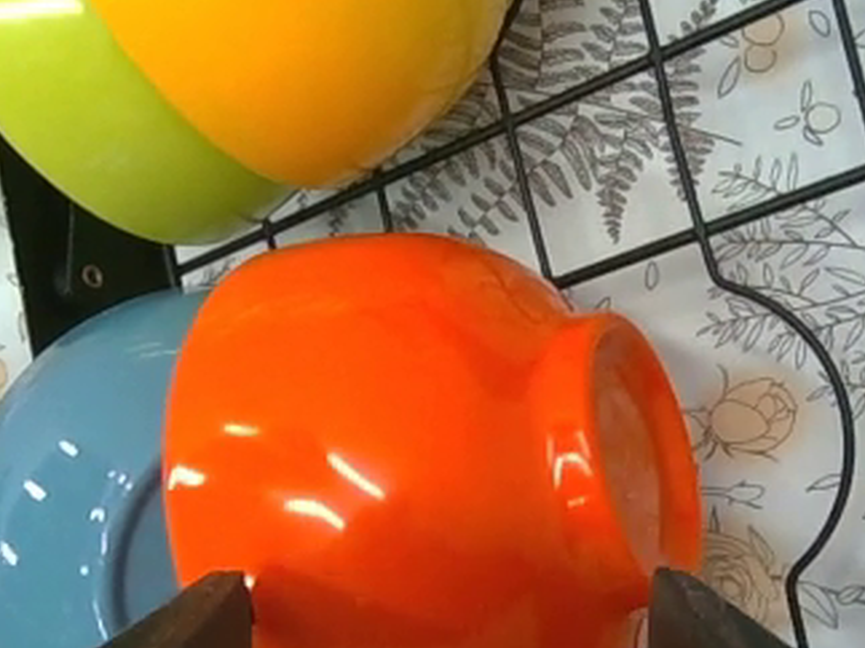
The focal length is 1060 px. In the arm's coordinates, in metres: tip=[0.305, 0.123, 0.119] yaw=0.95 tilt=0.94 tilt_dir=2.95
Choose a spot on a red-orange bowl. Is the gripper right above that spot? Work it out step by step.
Red-orange bowl: at (403, 542)
Spot straight below the gripper: (446, 594)
Error right in the picture ≈ -0.001 m
Error up in the picture ≈ 0.009 m
Picture right, in the arm's axes = (cos(yaw), sin(yaw)) = (cos(0.95), sin(0.95)) = (0.582, 0.813)
Picture up, in the arm's axes = (-sin(yaw), cos(yaw)) = (-0.813, 0.582)
Move = error right × picture right + error up × picture up = -0.001 × (0.582, 0.813) + 0.009 × (-0.813, 0.582) = (-0.008, 0.004) m
New position = tip + move = (0.305, 0.123) + (-0.008, 0.004) = (0.297, 0.127) m
Distance to move = √((-0.008)² + 0.004²) = 0.009 m
Lined up (within 0.02 m)? 0.009 < 0.02, so yes
